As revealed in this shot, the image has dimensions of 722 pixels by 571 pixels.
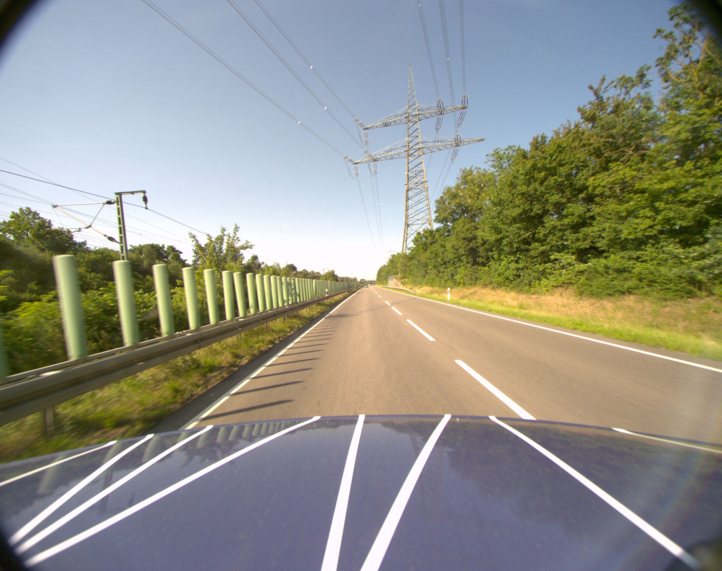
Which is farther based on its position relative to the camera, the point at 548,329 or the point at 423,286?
the point at 423,286

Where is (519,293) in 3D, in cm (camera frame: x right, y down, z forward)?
(1015, 30, 1637)

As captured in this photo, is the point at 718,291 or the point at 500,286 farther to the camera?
the point at 500,286

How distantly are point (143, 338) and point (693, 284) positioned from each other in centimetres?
1589

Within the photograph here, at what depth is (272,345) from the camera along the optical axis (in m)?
7.22

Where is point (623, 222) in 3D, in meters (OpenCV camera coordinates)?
(10.88, -2.72, 10.57)

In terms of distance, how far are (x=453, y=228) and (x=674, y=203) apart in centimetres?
2140

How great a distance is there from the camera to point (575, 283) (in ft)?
41.0

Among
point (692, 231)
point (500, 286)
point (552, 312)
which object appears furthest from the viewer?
point (500, 286)

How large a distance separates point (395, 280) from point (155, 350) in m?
60.9

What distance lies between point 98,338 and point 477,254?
24770 mm

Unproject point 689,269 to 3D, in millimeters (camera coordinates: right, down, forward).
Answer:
(10350, -606, 8012)

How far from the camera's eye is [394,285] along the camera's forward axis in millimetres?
64097

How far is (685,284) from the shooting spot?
810 centimetres

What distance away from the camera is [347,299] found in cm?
2717

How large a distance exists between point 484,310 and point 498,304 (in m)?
2.77

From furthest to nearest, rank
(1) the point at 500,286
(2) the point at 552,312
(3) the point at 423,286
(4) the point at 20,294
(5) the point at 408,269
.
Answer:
(5) the point at 408,269 > (3) the point at 423,286 > (4) the point at 20,294 > (1) the point at 500,286 > (2) the point at 552,312

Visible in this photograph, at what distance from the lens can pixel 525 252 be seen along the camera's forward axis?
54.5 feet

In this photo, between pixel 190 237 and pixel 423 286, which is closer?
pixel 190 237

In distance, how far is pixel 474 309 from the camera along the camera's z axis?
14617 mm

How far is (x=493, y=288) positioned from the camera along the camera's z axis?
65.0 feet

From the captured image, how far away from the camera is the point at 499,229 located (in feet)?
55.7

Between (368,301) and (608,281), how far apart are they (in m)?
15.7
